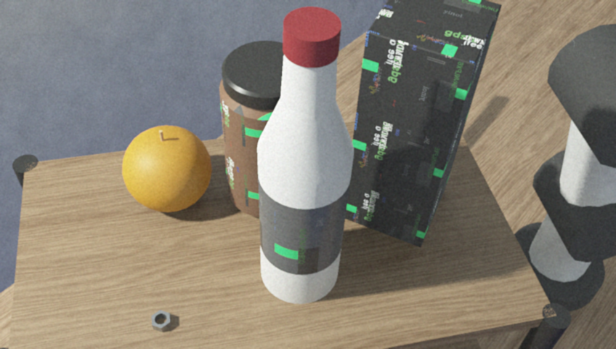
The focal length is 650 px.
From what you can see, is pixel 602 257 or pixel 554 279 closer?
pixel 602 257

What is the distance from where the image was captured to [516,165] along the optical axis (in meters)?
1.04

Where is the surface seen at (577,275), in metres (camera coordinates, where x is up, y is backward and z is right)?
(-0.132, -0.844, 0.352)

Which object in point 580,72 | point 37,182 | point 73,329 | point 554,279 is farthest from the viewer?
point 554,279

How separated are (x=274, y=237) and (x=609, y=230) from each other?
0.48 meters

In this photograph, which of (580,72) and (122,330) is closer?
(122,330)

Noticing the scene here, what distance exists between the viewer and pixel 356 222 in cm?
53.7

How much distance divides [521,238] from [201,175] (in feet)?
1.80

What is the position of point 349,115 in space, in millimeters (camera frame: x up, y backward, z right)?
(99, -1097, 71)

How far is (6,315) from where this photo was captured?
0.83 meters

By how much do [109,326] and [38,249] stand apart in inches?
3.77

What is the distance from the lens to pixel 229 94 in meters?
0.45

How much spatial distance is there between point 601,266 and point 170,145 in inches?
25.24

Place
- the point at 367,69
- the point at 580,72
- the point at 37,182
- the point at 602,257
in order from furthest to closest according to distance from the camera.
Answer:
the point at 602,257 → the point at 580,72 → the point at 37,182 → the point at 367,69

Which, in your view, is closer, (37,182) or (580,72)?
(37,182)

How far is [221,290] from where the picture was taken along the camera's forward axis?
49.1 cm

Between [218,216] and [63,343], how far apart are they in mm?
153

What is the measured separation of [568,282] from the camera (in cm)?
85.1

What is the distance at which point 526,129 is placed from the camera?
1.09 metres

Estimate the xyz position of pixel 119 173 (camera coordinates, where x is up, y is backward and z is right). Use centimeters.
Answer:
(0.1, -56.4, -16.5)

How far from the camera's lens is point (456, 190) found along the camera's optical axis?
566 mm

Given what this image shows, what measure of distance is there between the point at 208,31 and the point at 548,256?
0.83 m

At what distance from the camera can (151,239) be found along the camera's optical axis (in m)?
0.52
